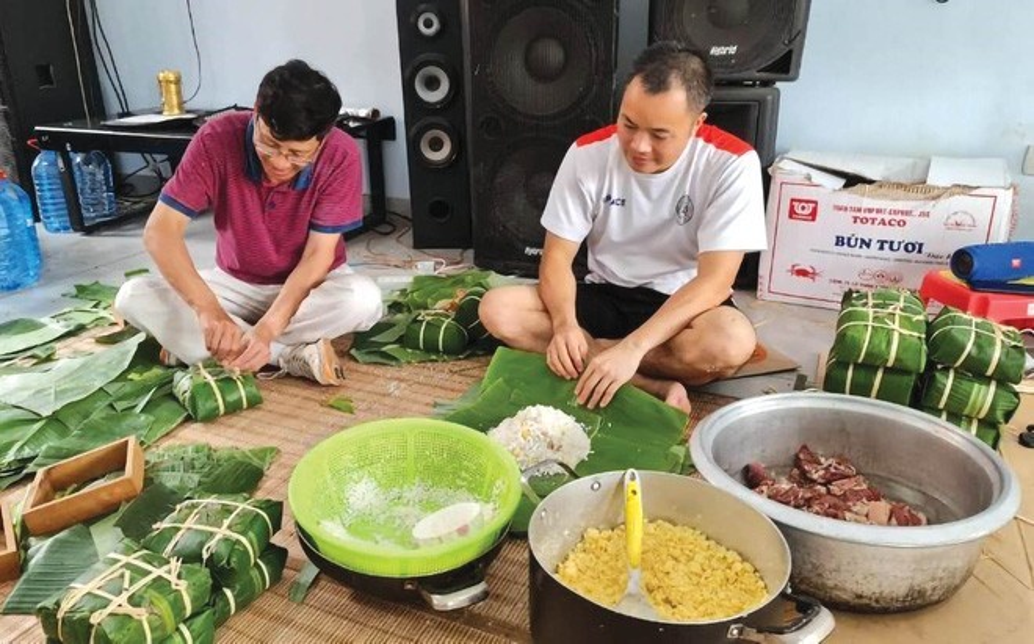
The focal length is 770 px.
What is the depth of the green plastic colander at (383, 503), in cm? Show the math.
Edges: (287, 497), (521, 497)
Real size ~ 36.6 cm
Size in pixels = 521 - 287 = 234 px
Distance = focal length * real size / size in pixels = 770 * 36.6 / 234 = 120.4 cm
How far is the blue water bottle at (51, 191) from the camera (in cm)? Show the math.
Edges: (43, 149), (57, 233)
Real size ~ 37.0 cm
Size in pixels = sqrt((57 - 43)**2 + (233 - 149)**2) = 85 px
Distance = focal length * real size / size in pixels = 770 * 37.0 / 85 = 335.2 cm
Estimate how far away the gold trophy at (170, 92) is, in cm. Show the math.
Edges: (168, 69), (173, 115)
Real size ~ 19.9 cm
Size in pixels = sqrt((173 - 168)**2 + (115 - 69)**2) = 46 px
Distance = focal length * real size / size in pixels = 770 * 19.9 / 46 = 333.1 cm
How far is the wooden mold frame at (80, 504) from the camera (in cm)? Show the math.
Edges: (22, 513), (144, 467)
Real size ~ 22.0 cm
Size in pixels = sqrt((144 - 22)**2 + (513 - 467)**2) = 130 px
Distance = focal length * real size / size in pixels = 770 * 22.0 / 130 = 130.3 cm
